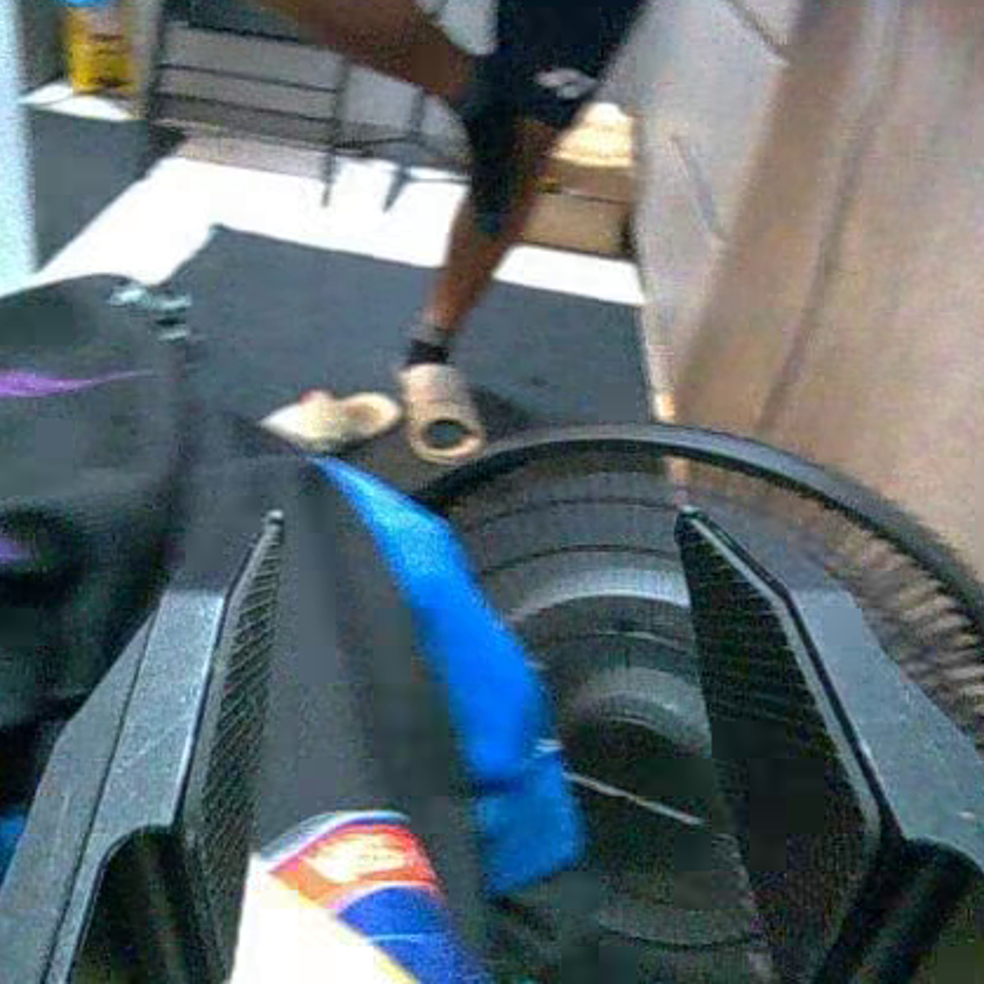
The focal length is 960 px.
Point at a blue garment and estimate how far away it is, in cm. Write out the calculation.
Location: (501, 715)
Edge pixels: (399, 495), (548, 875)
Size in pixels = √((548 - 399)² + (875 - 495)²) = 408 px
Actual size ≈ 11.7 cm
Distance = focal length · actual size / size in pixels = 960 · 11.7 / 408 = 27.5 cm
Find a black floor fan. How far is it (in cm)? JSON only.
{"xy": [564, 515], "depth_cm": 40.1}
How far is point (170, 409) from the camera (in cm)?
21.6
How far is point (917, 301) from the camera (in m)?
0.730
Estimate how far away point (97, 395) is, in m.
0.223
